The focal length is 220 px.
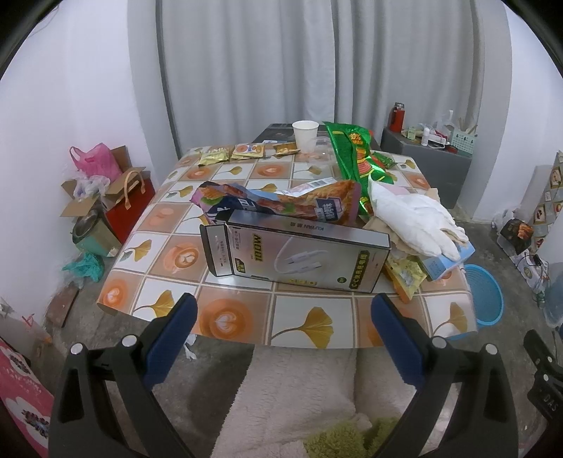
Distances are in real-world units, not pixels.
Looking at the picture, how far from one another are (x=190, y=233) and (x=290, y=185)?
222 mm

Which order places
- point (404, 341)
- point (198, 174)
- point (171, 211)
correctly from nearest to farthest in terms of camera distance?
point (404, 341) → point (171, 211) → point (198, 174)

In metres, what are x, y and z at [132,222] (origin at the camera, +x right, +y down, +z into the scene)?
(-0.824, -0.083, 0.997)

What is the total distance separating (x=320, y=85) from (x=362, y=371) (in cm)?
121.7

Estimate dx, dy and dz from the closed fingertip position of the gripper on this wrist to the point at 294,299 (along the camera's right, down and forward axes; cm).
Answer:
(1.4, 3.0, 9.0)

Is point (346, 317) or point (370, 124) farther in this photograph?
point (370, 124)

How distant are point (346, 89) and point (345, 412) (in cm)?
126.1

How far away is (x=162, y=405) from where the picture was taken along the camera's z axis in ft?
1.459

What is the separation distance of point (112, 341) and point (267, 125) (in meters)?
1.337

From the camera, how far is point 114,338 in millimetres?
563

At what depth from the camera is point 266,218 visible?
20.4cm

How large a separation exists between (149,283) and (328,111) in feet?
3.841

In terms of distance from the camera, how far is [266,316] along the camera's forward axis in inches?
8.22

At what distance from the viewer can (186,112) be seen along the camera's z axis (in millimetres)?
1127

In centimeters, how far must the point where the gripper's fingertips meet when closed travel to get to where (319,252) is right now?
7.8

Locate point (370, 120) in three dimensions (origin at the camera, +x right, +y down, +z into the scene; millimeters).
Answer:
(542, -709, 1095)

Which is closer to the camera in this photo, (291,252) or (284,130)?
(291,252)

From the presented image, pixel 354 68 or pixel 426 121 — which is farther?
pixel 426 121

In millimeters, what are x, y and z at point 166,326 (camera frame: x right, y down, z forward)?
(-45, 35, 71)

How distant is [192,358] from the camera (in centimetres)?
58.1

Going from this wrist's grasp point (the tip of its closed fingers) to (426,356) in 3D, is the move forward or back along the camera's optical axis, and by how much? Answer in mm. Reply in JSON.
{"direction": "back", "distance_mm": 77}

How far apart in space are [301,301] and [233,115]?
126.5 centimetres

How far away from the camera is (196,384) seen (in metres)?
0.517

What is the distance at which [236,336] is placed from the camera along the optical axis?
7.58 inches

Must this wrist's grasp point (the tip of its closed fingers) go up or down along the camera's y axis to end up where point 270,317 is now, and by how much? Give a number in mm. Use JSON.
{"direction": "down", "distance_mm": 45}

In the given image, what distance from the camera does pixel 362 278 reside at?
0.685 feet

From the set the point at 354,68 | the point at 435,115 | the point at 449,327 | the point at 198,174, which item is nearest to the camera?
the point at 449,327
